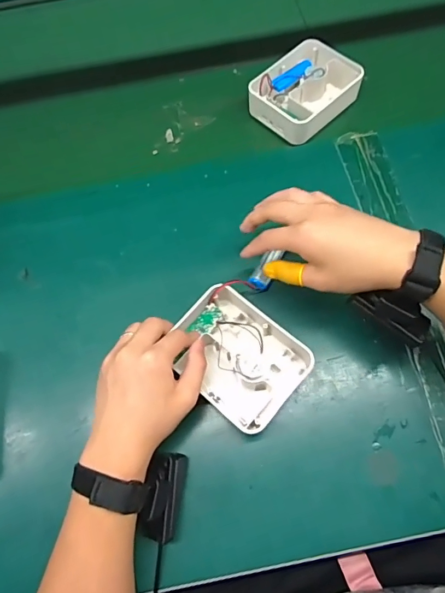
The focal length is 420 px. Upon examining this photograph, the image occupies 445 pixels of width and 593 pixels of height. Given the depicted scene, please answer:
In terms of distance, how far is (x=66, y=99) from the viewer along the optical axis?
61.2cm

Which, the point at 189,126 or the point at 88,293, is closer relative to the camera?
the point at 88,293

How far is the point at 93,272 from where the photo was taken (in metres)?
0.482

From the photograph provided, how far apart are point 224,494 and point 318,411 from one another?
0.121 meters

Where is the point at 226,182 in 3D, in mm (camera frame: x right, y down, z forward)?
(5, -140, 519)

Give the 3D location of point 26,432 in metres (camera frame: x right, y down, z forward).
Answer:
(-0.201, 0.139, 0.433)

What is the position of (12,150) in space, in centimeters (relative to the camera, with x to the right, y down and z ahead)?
(-28.8, -20.1, 57.9)

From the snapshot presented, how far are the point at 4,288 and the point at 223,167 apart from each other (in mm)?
298

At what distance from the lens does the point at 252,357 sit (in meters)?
0.427

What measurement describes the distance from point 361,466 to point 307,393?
0.082 m

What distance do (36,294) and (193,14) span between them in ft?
1.849

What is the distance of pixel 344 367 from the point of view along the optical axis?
0.437m

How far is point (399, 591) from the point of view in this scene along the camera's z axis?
1.237 feet

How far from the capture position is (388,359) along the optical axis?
43.5cm

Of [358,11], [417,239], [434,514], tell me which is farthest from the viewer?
[358,11]

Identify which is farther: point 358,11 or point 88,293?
point 358,11

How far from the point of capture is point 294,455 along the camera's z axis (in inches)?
16.17

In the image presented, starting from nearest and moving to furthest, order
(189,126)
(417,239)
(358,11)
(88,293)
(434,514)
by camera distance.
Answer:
1. (417,239)
2. (434,514)
3. (88,293)
4. (189,126)
5. (358,11)

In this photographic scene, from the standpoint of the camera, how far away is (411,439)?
16.08 inches

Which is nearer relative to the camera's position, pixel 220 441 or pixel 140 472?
pixel 140 472

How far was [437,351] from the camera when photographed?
1.423 ft

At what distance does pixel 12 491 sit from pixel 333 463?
31.3 centimetres

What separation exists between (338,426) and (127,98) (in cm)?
51.9
